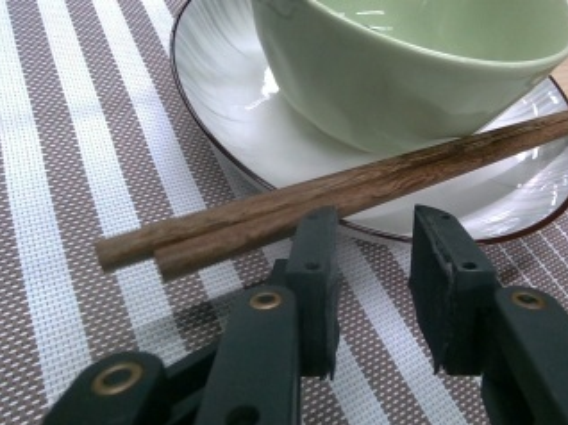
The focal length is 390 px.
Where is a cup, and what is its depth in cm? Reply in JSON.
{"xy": [399, 72], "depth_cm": 10.6}
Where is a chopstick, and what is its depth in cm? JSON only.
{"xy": [193, 240], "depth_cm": 8.4}
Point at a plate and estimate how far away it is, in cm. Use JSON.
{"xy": [511, 195], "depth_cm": 16.6}
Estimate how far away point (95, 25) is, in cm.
18.5
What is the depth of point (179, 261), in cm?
8.2
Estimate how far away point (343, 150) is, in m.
0.18
